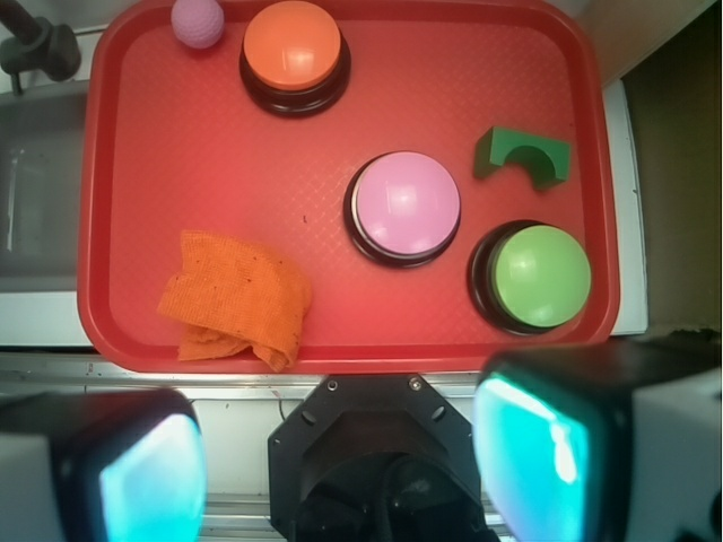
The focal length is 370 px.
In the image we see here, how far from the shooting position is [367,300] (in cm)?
28.4

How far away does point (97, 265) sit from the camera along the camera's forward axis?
26.7 centimetres

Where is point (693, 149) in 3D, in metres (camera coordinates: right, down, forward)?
(0.261, -0.095, 0.249)

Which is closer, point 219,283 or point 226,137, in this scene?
point 219,283

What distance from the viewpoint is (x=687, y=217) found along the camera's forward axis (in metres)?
0.258

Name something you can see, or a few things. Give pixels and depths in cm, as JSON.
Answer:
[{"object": "green button", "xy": [540, 274], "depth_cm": 25.3}]

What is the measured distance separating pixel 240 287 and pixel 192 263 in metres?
0.031

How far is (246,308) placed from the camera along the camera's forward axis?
233mm

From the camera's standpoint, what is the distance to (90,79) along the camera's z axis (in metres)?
0.269

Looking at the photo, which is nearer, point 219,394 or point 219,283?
point 219,283

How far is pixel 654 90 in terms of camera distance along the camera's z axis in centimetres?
27.7

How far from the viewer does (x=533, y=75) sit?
0.298 m

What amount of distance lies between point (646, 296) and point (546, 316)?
124mm

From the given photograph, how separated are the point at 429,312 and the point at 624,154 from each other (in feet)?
0.723

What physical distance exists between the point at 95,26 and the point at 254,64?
160 millimetres

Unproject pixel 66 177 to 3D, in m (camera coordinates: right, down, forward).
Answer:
(-0.218, -0.077, 0.278)

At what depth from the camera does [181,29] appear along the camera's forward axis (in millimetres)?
263
